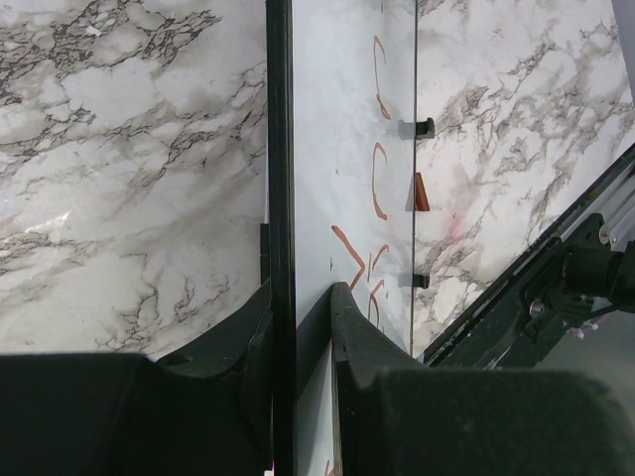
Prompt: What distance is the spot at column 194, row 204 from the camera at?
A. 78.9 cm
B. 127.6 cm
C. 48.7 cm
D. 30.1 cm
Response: D

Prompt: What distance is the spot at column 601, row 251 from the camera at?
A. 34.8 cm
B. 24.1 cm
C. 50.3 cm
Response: C

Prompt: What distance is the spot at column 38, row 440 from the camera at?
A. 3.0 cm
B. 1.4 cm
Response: A

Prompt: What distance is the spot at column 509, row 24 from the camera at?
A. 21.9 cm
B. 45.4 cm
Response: B

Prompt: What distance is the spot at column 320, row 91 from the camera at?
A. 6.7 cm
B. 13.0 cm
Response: B

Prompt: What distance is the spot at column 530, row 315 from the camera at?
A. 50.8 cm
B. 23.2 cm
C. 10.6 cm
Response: A

